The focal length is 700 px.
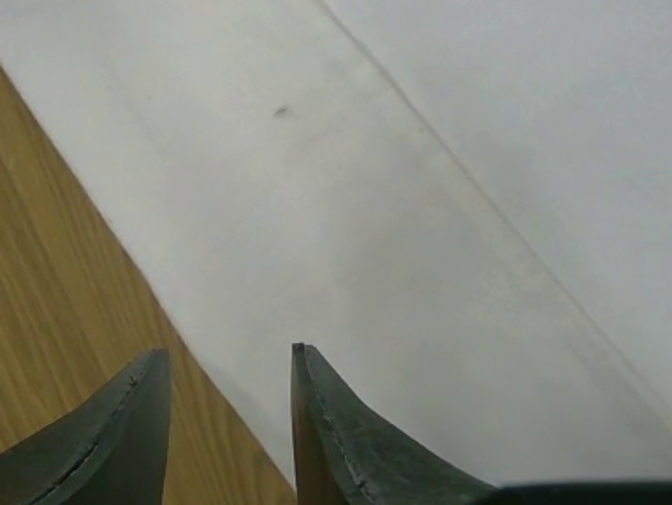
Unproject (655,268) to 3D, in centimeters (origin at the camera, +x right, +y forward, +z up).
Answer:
(8.8, 20.4, -0.5)

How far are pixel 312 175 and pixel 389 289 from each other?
0.046 metres

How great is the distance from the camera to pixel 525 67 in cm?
21.5

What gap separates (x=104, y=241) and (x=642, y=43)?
0.188 metres

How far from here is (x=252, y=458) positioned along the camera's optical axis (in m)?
0.236

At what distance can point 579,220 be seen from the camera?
21.0 cm

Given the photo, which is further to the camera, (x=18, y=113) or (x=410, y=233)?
(x=18, y=113)

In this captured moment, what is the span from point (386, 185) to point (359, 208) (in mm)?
11

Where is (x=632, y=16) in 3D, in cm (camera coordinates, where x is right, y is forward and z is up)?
(8.3, 20.8, 6.6)

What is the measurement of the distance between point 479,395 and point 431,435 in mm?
20

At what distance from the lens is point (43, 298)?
0.263 m

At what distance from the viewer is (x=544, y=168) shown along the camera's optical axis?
0.213 meters

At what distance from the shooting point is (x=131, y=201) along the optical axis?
25.1cm

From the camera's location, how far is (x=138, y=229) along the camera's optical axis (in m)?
0.250

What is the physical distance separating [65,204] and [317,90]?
0.356 ft

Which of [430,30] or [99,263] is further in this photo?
[99,263]

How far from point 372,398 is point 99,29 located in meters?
0.169

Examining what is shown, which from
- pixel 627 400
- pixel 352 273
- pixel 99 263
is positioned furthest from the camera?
pixel 99 263

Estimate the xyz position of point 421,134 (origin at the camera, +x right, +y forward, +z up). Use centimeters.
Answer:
(2.6, 22.3, 3.7)

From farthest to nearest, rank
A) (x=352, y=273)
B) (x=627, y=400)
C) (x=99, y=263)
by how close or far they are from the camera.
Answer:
(x=99, y=263) > (x=352, y=273) > (x=627, y=400)

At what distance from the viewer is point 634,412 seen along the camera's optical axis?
0.204 m

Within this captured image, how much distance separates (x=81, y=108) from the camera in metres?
0.258

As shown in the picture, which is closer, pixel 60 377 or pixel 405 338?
pixel 405 338
